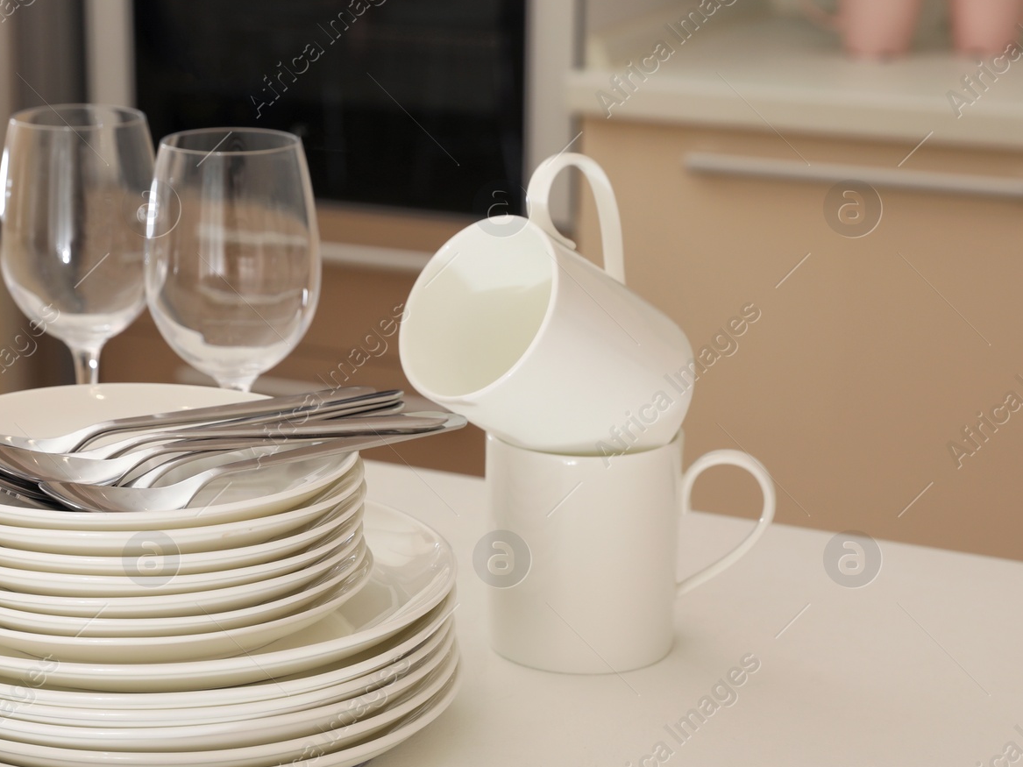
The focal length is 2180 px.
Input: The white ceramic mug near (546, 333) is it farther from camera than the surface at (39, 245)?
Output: No.
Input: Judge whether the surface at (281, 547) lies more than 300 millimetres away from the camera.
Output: Yes.
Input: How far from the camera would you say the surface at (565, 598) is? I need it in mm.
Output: Roughly 815 millimetres.
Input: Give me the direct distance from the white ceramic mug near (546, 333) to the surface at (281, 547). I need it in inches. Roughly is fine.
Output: Roughly 5 inches.
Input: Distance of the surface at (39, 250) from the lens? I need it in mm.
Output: Roughly 931 millimetres.
